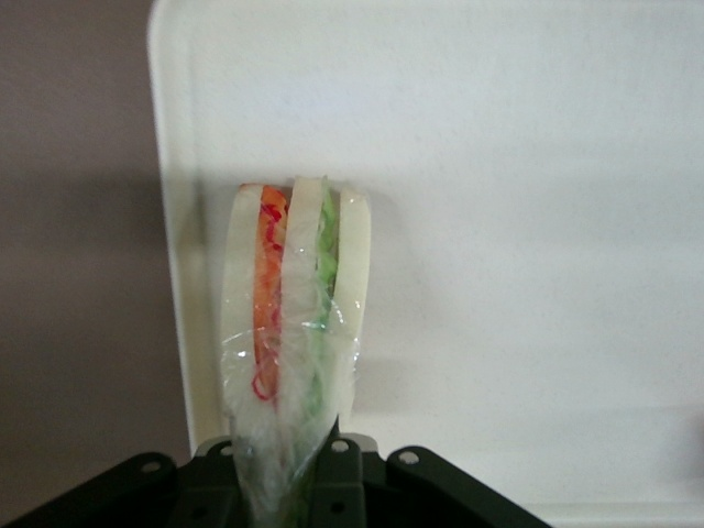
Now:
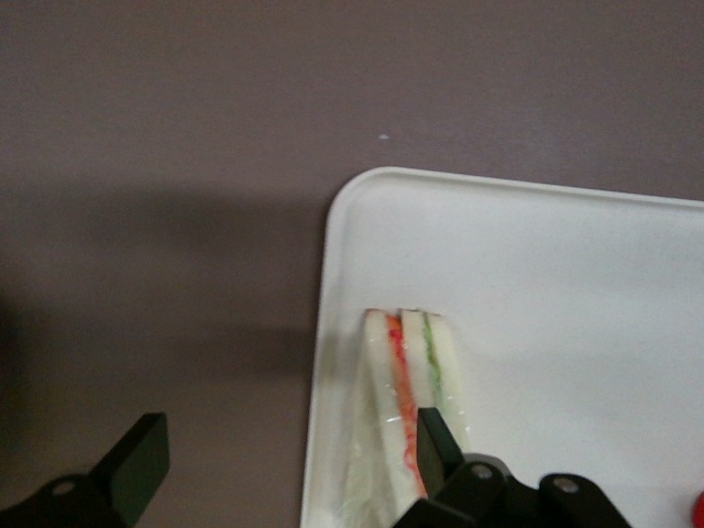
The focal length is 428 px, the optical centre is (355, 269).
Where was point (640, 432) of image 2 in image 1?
[648, 334]
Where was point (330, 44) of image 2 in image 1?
out of view
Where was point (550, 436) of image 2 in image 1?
[523, 349]
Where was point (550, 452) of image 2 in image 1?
[524, 371]
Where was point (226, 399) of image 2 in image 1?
[70, 334]
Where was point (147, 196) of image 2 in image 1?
out of view
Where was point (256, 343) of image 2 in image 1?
[95, 252]
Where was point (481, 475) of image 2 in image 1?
on the gripper
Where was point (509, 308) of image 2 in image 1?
[446, 167]
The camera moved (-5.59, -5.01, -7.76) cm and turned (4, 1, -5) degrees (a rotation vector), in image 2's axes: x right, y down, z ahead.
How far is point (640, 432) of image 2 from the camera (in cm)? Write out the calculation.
In image 1: (648, 334)
Lens distortion: small
Corrected for the turn = (648, 334) rotated by (-4, -1, 5) degrees = (633, 389)
Disparity in y = 389 - 432 = -43 px
Pixels from centre = 389 - 269 = 120 px
Depth = (focal length · move down - pixels from centre · move ahead) / disparity = (428 · (-5.01) - 120 · (-7.76)) / (-43) = (-2144.28 - (-931.2)) / (-43) = -1213.08 / (-43) = 28.2 cm
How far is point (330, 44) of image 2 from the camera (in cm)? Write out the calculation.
In image 1: out of view, so can't triangulate
Depth ≈ 23.0 cm
